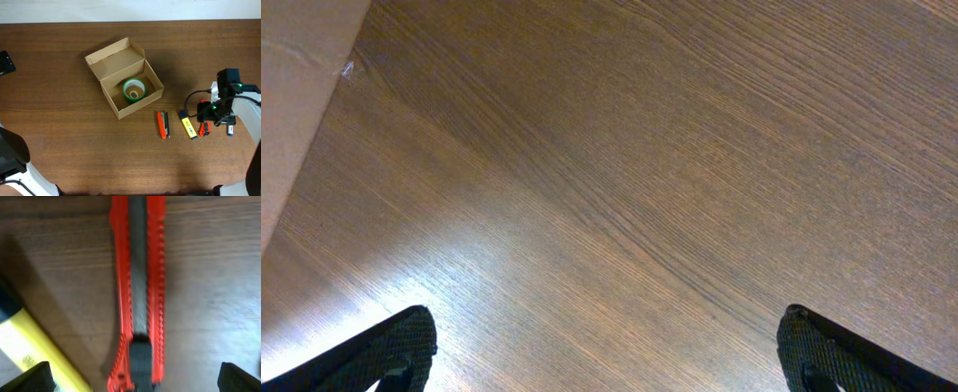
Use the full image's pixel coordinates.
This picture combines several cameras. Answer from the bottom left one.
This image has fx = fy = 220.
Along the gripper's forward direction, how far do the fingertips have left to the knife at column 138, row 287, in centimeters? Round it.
Approx. 3 centimeters
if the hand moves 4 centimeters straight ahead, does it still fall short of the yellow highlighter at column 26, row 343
No
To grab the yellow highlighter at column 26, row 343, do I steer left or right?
Left
